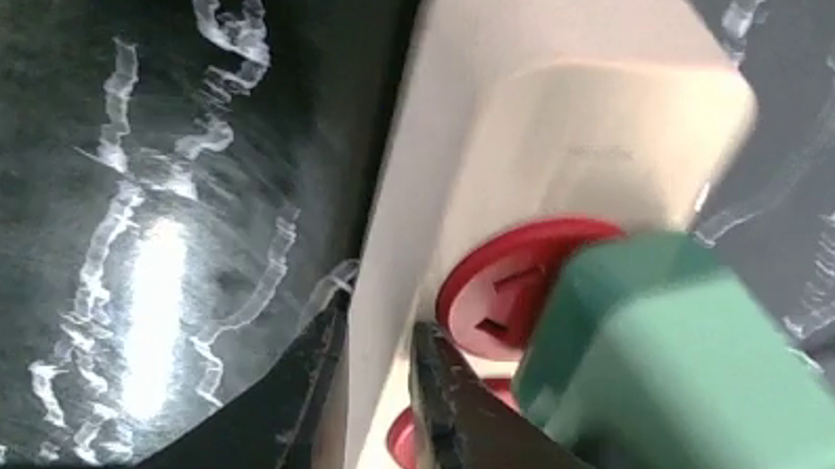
Operator: what sideways move puts the gripper in line with the green plug? Give it in centimetres. Roughly is fine. Return JSON. Count right as positive.
Robot: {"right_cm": 4}
